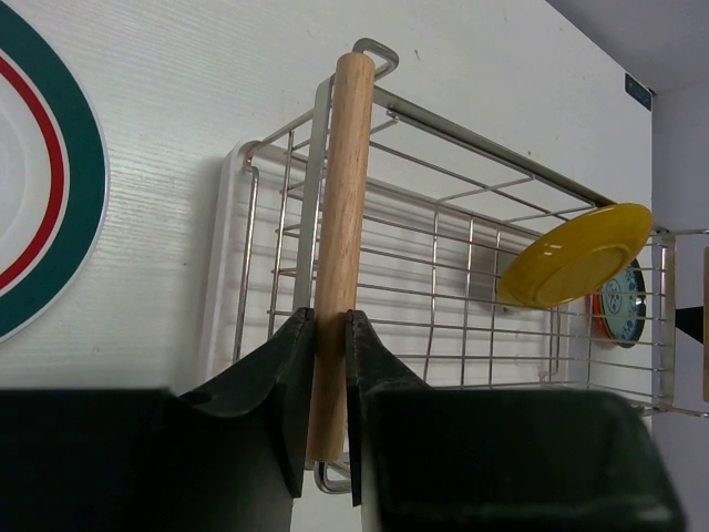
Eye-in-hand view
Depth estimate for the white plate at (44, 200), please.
23.0 centimetres.
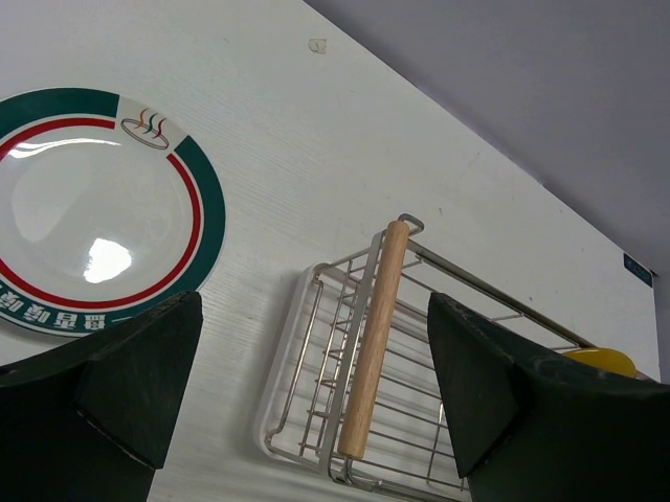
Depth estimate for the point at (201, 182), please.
36.8 centimetres.
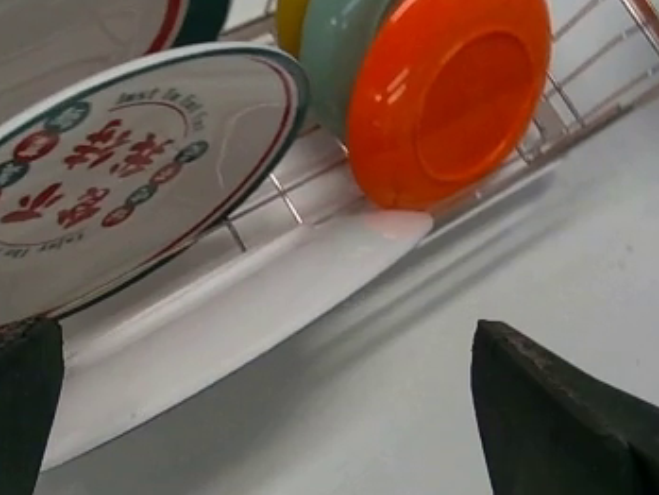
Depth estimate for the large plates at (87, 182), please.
29.9 centimetres.
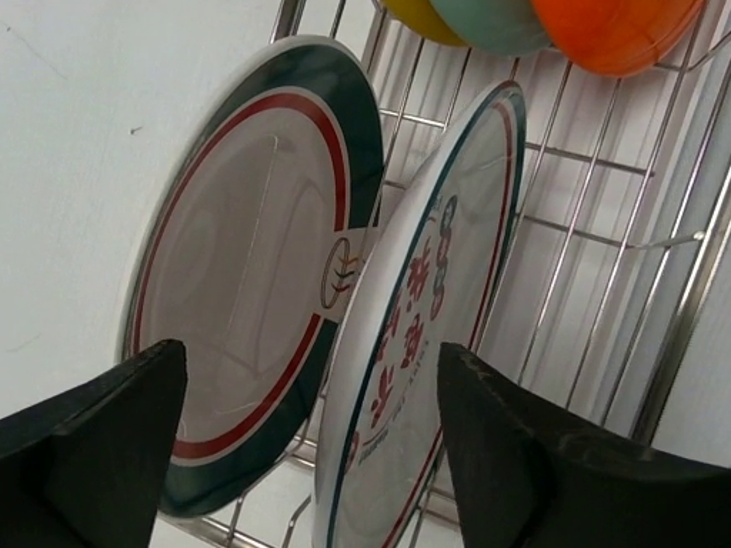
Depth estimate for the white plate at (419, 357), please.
25.9 centimetres.
